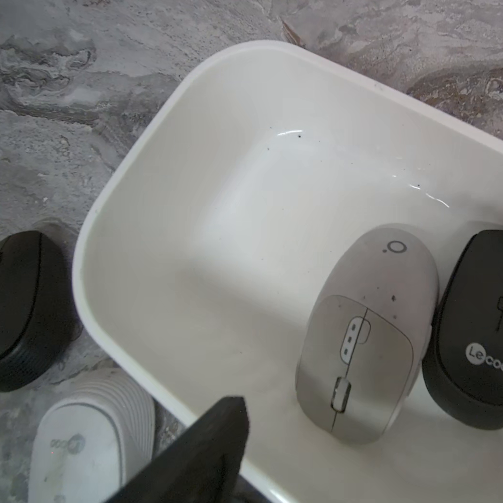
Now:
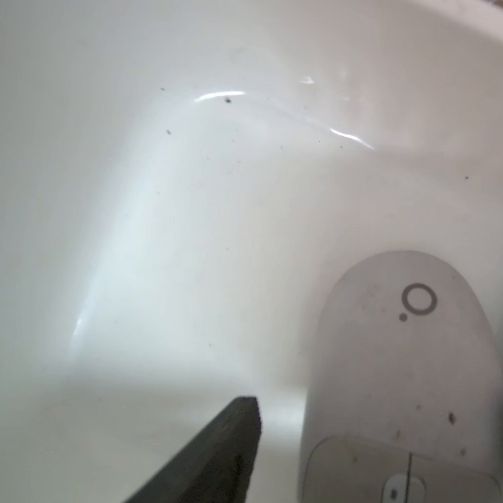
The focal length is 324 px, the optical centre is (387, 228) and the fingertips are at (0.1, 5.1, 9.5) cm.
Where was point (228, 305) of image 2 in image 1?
[276, 239]
